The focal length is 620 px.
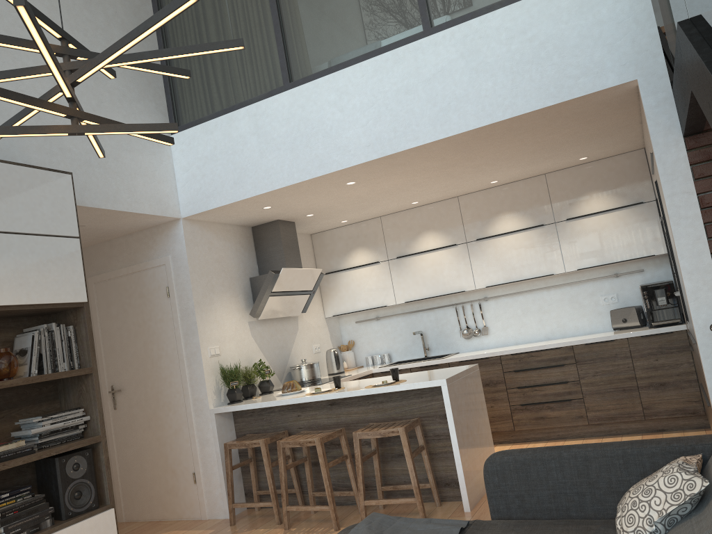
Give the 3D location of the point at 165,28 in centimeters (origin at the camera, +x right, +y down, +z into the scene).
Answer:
(-160, -201, 520)

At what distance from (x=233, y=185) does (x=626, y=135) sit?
3109mm

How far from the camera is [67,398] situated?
3.68 metres

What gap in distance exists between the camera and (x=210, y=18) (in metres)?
4.99

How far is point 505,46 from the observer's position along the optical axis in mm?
3882

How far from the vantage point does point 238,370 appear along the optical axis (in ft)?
16.6

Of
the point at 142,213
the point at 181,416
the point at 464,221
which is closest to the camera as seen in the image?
the point at 142,213

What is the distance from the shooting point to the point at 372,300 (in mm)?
6547

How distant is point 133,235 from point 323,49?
2245mm

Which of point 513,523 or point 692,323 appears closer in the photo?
point 513,523

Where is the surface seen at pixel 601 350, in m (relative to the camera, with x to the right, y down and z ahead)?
(2.10, 0.72, 5.29)

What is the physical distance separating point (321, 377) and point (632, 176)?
3481mm

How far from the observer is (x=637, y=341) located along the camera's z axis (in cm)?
517

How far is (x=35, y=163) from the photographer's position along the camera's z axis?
12.8ft

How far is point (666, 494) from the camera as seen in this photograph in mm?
1984

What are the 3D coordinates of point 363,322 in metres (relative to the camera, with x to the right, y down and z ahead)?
(0.08, 0.62, 6.94)

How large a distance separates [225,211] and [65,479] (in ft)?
7.89

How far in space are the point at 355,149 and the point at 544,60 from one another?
1.36 meters

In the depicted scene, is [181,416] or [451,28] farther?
[181,416]

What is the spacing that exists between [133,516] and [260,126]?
3.42 metres

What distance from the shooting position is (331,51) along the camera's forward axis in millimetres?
4489

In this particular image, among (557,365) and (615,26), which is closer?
(615,26)

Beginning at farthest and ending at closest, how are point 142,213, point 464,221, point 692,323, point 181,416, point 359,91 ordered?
point 464,221 → point 181,416 → point 142,213 → point 359,91 → point 692,323
